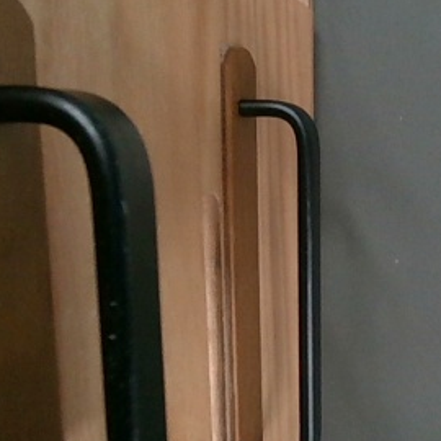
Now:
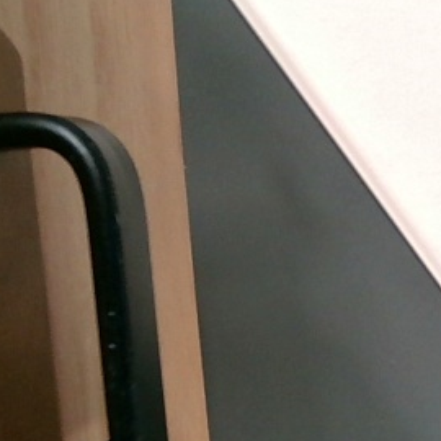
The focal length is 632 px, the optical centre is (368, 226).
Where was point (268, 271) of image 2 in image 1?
out of view
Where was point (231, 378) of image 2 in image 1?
[440, 355]
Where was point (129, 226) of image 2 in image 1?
moved
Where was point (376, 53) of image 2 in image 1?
out of view
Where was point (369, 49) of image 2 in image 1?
out of view
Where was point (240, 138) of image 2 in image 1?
out of view
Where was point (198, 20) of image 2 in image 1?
out of view
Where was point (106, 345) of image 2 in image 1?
on the gripper
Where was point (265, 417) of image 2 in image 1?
out of view
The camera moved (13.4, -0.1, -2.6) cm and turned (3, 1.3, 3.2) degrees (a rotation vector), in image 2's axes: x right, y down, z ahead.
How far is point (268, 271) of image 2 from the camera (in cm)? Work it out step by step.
Same point in image 1: out of view, so can't triangulate
Depth by eye ≈ 40.8 cm
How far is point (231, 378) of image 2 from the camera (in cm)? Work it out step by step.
Same point in image 1: (440, 355)
Lens distortion: small
Corrected for the turn = (440, 355) rotated by (-3, -1.3, -3.2) degrees = (434, 386)
Shift in x = 434 − 231 = 203 px
Pixels from centre = 434 − 368 = 66 px
Depth = (focal length × move right − pixels from centre × move ahead) ÷ shift = (632 × 13.4 − 66 × (-2.6)) ÷ 203 = (8468.8 − (-171.6)) ÷ 203 = 8640.4 ÷ 203 = 42.6 cm
